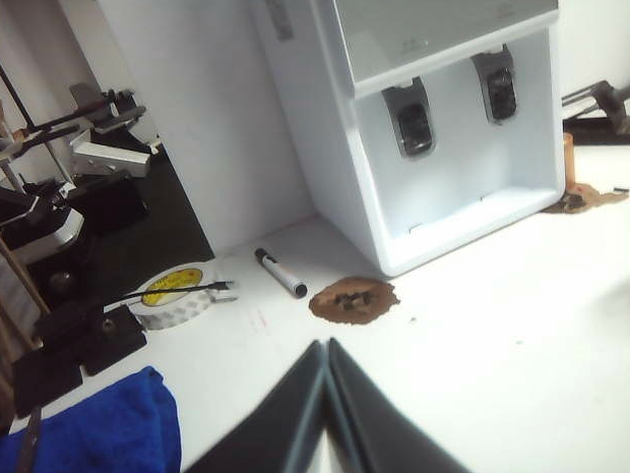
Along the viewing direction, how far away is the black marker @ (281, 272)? 61.6 cm.
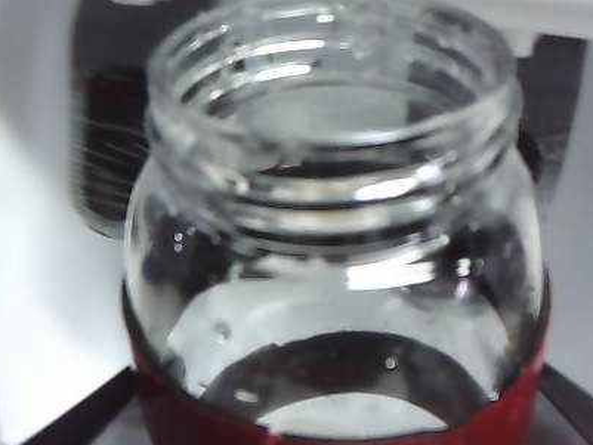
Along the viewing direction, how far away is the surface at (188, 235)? 8.7 cm.
